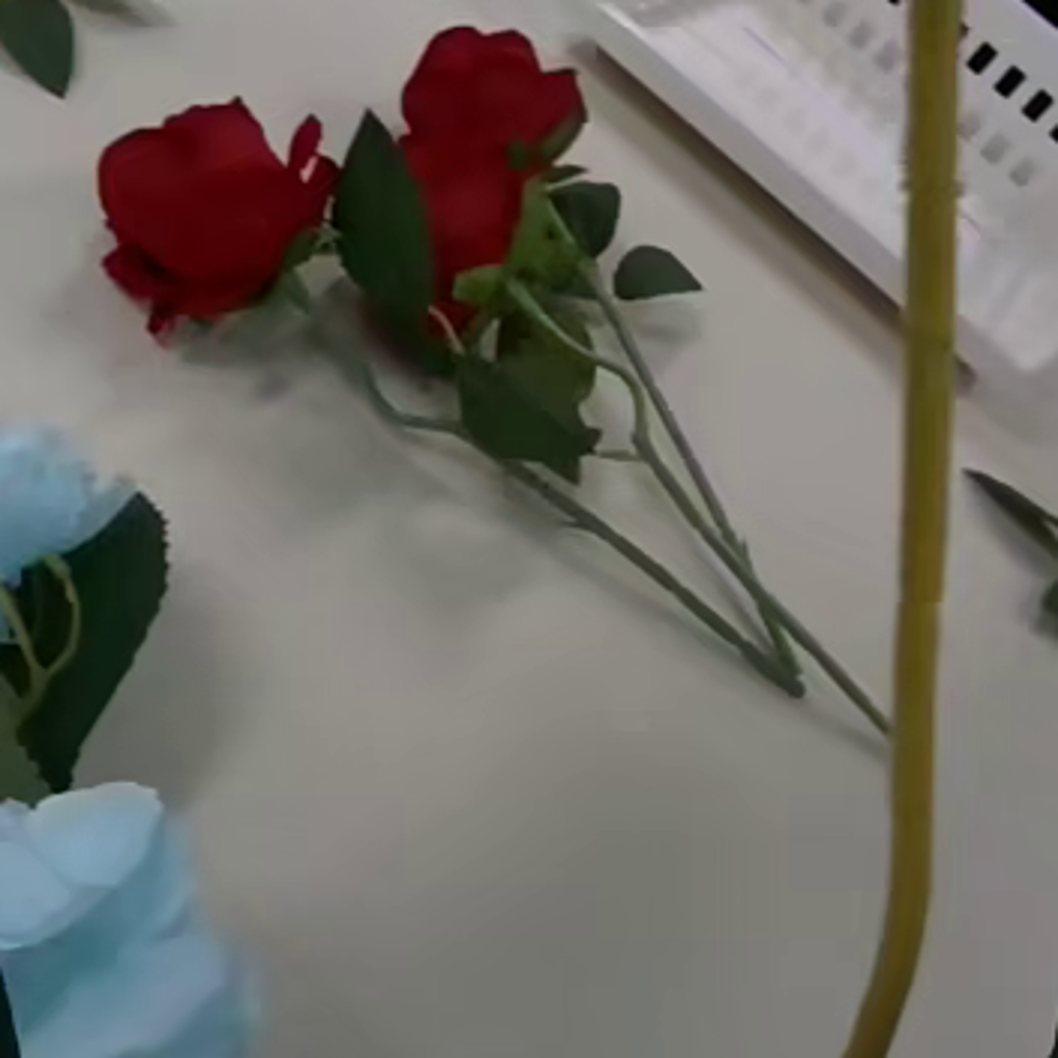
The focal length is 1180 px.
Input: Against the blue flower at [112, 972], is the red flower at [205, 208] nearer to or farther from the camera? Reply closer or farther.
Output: farther
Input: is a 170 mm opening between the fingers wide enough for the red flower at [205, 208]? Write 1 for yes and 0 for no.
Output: 1
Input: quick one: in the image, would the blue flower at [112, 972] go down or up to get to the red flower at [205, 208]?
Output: up
